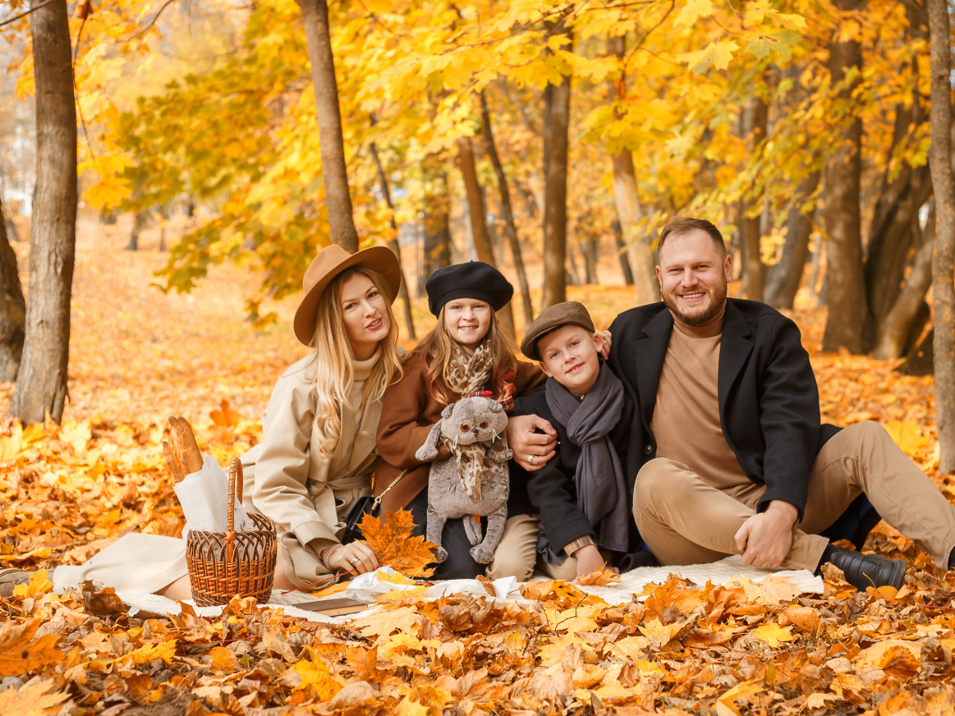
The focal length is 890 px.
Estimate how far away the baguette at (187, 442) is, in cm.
331.6
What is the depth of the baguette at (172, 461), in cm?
332.6
